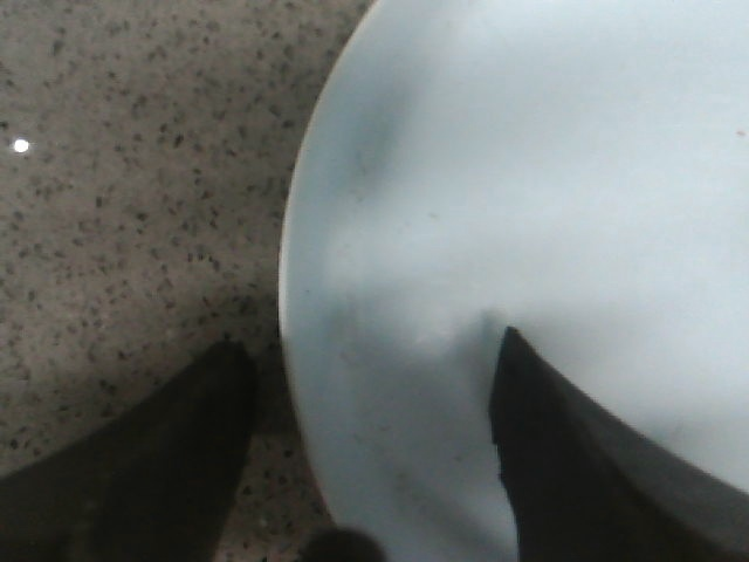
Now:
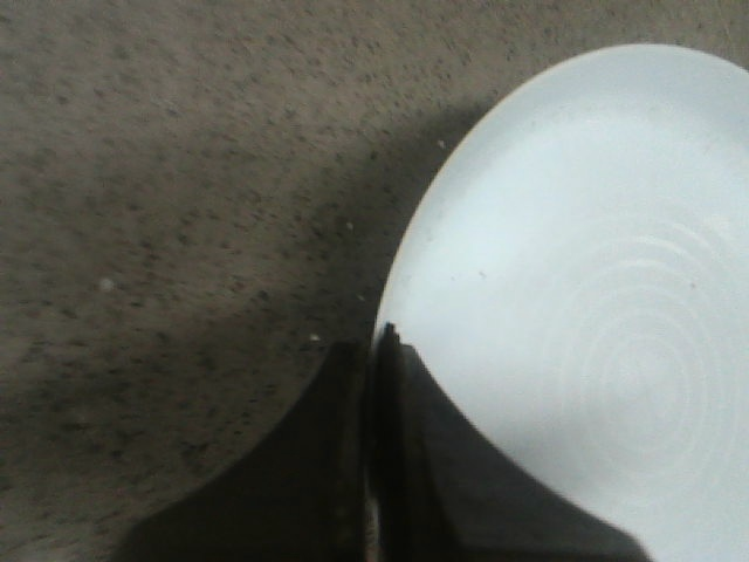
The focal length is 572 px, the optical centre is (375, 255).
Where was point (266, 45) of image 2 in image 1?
out of view
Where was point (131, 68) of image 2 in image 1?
out of view
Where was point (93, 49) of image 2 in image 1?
out of view
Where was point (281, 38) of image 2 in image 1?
out of view
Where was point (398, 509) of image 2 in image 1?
on the gripper
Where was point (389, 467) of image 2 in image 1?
on the gripper
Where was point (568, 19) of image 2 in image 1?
out of view
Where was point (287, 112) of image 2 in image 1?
out of view
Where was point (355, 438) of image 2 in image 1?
on the gripper
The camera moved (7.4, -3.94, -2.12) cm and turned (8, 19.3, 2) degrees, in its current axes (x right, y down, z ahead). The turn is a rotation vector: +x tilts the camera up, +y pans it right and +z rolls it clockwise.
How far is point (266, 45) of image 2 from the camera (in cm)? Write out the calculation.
In image 1: out of view, so can't triangulate
Depth ≈ 20.5 cm
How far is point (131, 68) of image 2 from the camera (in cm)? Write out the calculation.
In image 1: out of view, so can't triangulate
Depth ≈ 18.6 cm
